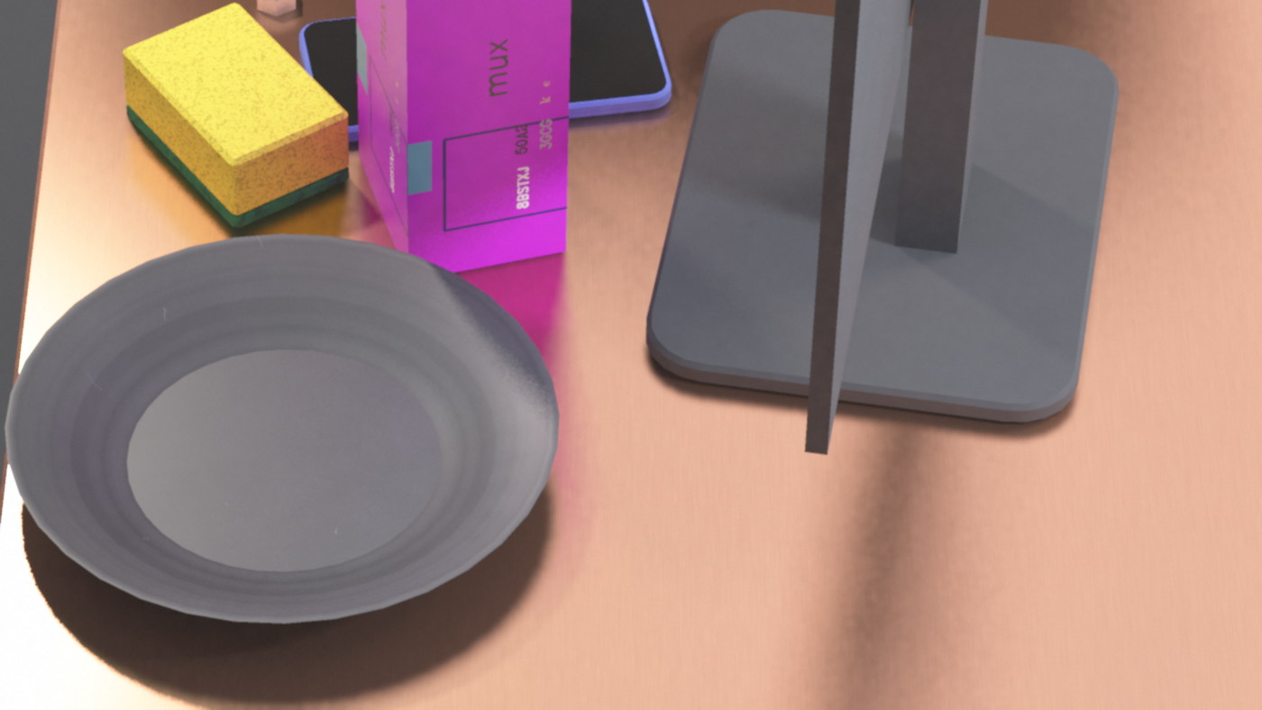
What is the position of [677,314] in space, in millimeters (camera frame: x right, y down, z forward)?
(18, -16, 1959)

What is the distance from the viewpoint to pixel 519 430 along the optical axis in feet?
6.23

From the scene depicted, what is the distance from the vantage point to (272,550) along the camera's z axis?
187.0 cm

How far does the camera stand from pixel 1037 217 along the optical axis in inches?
78.91

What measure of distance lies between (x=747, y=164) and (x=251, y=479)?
260 mm

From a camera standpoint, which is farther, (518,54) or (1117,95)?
(1117,95)

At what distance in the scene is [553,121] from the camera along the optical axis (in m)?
1.95

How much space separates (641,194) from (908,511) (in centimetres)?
20.3

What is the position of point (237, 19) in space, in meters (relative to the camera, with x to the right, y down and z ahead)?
(-0.160, -0.137, 2.040)

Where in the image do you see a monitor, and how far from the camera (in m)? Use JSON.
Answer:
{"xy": [942, 221], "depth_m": 1.977}

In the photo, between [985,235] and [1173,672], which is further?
[985,235]

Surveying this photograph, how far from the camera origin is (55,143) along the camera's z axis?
2037mm

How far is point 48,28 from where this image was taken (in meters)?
3.03

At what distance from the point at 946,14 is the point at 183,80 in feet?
1.04

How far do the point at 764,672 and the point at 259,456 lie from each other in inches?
8.53

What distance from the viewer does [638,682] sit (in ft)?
6.01

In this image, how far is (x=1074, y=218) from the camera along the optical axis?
200.4 centimetres
